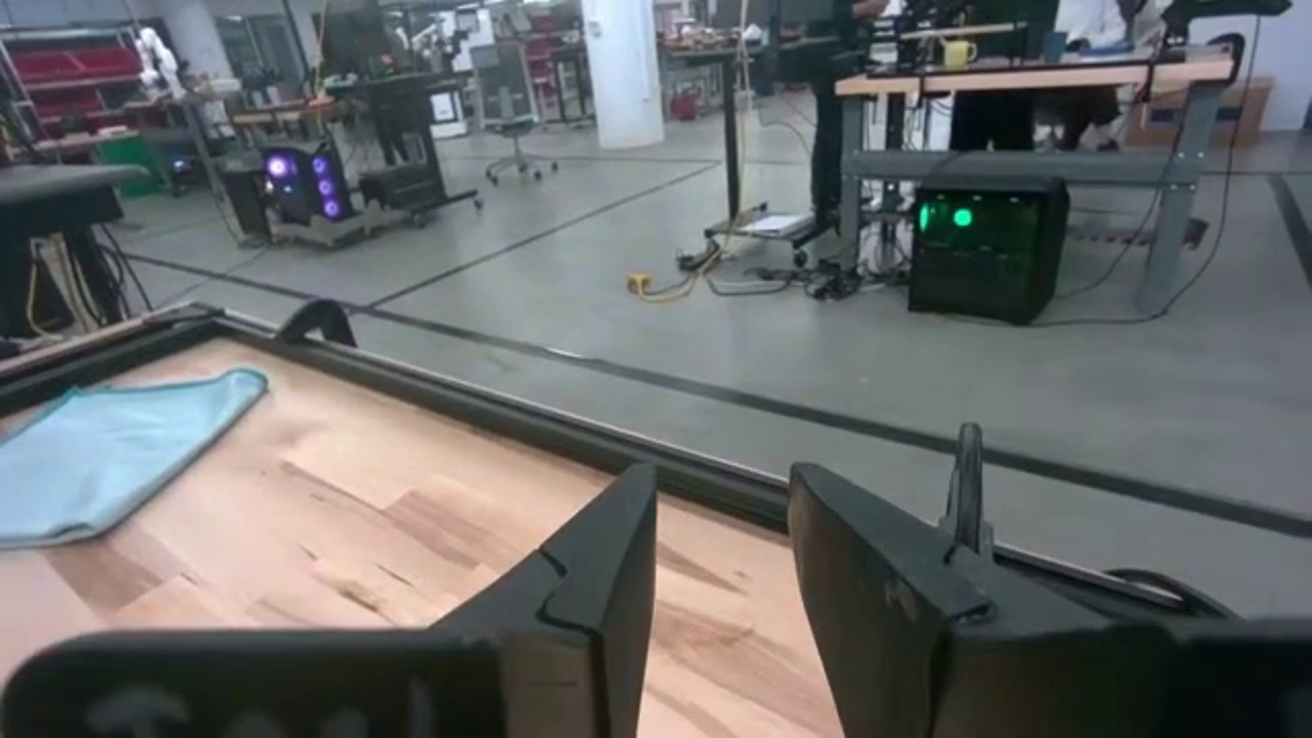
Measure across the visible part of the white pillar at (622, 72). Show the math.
Physical span ≈ 54.0 cm
Endpoints: (591, 75), (656, 69)
Span in the image = √((656 - 591)² + (75 - 69)²) = 65 px
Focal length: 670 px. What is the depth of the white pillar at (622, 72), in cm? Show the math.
Depth = focal length × physical span / span in the image = 670 × 54.0 / 65 = 556.6 cm
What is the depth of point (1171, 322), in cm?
229.9
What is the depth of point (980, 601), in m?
0.061
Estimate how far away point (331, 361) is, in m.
0.585
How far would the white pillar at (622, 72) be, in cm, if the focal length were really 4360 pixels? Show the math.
Depth = focal length × physical span / span in the image = 4360 × 54.0 / 65 = 3622.2 cm
